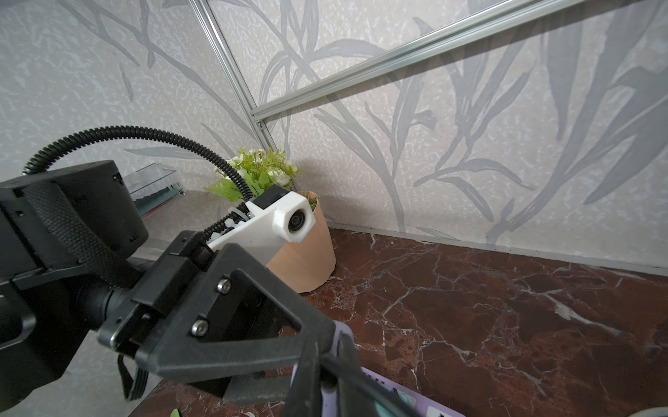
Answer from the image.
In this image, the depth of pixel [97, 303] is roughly 159 millimetres.
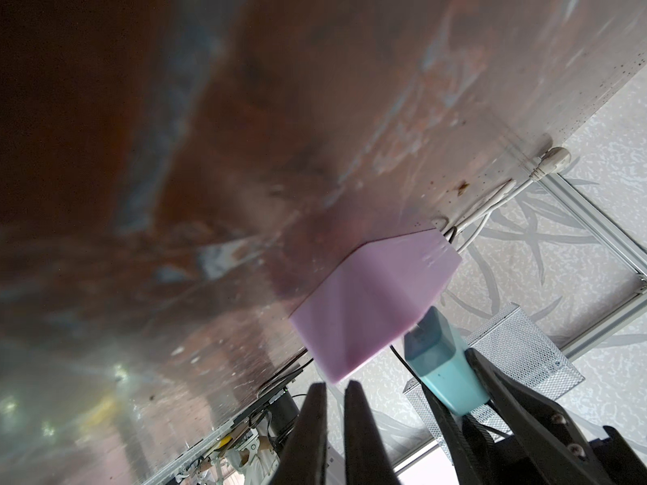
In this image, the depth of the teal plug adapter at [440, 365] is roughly 147 millimetres.
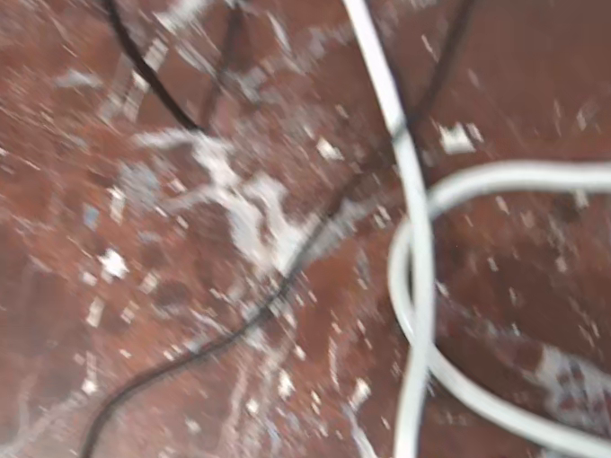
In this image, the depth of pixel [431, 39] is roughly 251 millimetres.
